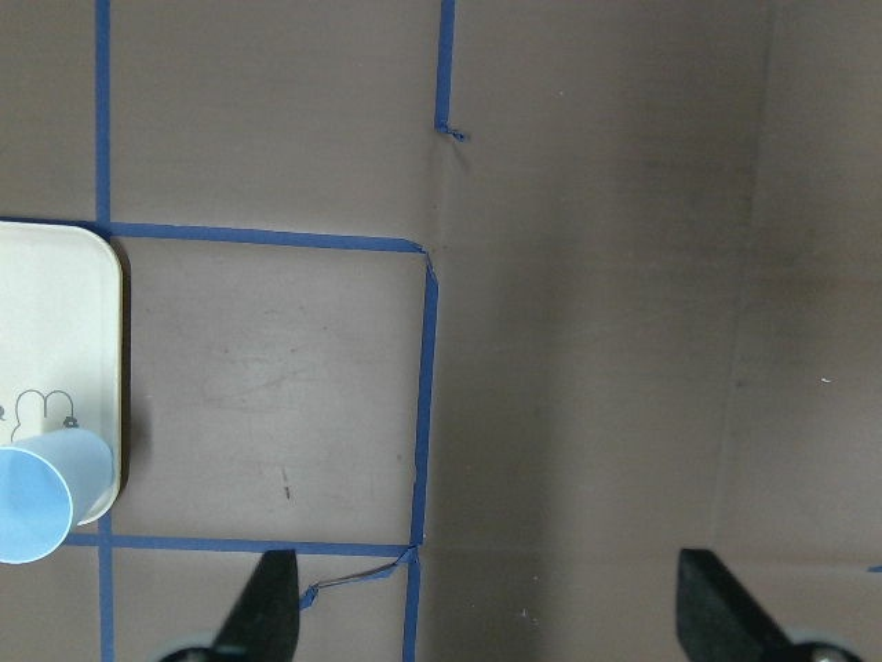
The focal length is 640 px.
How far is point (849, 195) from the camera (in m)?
0.486
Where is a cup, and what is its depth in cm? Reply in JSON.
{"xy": [44, 506], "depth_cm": 46.1}
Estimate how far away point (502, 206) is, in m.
0.474
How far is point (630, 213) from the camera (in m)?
0.479
